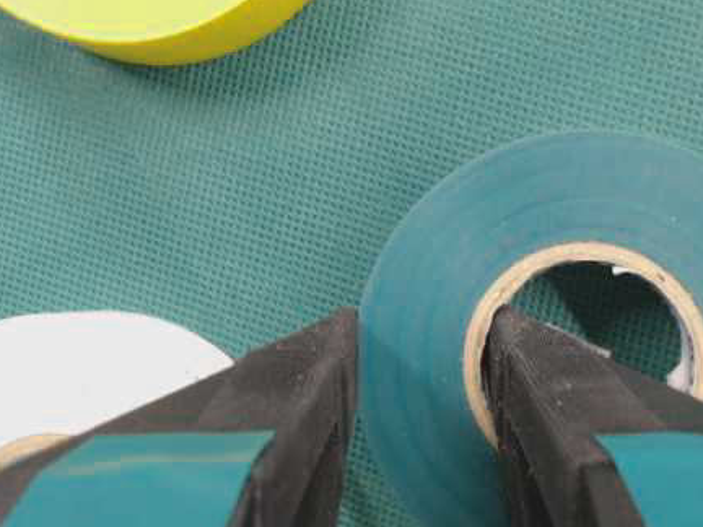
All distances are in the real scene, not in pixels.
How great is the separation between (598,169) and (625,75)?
2.8 centimetres

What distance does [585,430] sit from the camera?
0.102 metres

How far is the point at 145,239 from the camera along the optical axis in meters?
0.186

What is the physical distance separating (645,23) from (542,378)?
2.91 inches

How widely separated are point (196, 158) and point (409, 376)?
0.192ft

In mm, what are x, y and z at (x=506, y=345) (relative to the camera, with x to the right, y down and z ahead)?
(21, 11, 142)

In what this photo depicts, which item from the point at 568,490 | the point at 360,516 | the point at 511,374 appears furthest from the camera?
the point at 360,516

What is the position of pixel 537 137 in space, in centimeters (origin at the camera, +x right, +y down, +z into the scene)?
(2.7, -1.8, 15.1)

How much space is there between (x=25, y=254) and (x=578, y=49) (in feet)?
0.341

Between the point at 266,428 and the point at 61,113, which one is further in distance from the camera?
the point at 61,113

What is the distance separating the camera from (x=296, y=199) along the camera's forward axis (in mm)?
180

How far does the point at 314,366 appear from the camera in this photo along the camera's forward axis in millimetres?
129

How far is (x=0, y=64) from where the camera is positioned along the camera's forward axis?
0.630 feet

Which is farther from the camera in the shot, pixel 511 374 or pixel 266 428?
pixel 511 374

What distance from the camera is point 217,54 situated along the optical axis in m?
0.179

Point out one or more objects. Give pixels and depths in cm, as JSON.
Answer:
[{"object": "green cloth", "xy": [570, 47], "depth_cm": 17.1}, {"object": "green tape roll", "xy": [594, 192], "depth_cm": 14.9}]

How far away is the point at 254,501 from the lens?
0.286 feet

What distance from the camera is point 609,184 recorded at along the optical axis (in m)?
0.149
